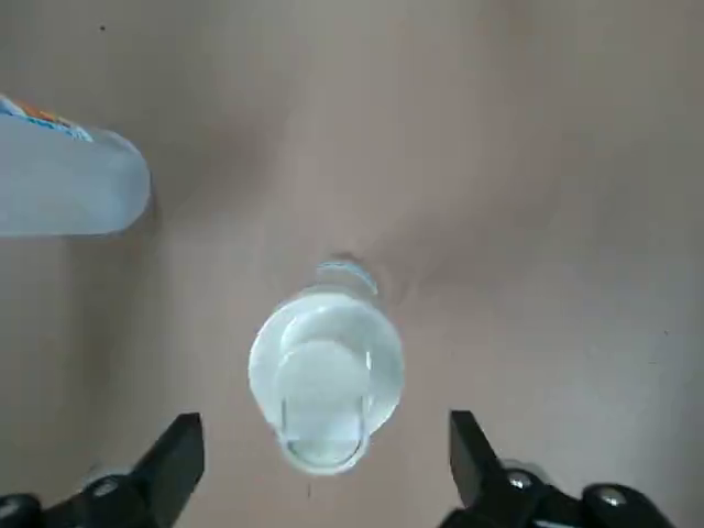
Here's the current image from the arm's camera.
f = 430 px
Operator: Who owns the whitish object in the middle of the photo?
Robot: I can't tell who owns it from the photo.
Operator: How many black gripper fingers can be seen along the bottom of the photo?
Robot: There are two black gripper fingers.
Operator: What's the range from the camera to the spot at column 573, row 112? Round it. Reply in plain English.
Robot: I'd estimate 36 centimetres.
Operator: Compute the norm of the vector from the spot at column 624, row 303 to the spot at column 573, row 112. Round it. Reply in plain English.
Robot: Around 17 centimetres, point to point.
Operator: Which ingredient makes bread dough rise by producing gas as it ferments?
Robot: Yeast makes bread dough rise.
Operator: Relative to the camera, is the spot seen at column 325, row 374 nearer than the spot at column 477, row 386?
Robot: yes
Operator: In the actual world, the spot seen at column 325, row 374 is how far from the spot at column 507, row 433? Round it. Reply in plain English.
Robot: Straight line: 30 centimetres.
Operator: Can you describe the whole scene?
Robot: A whitish, rounded object sits near the middle of a plain beige-grey surface, and a pale object with a colourful label comes in from the left edge. Dark mechanical parts reach in from the bottom corners.
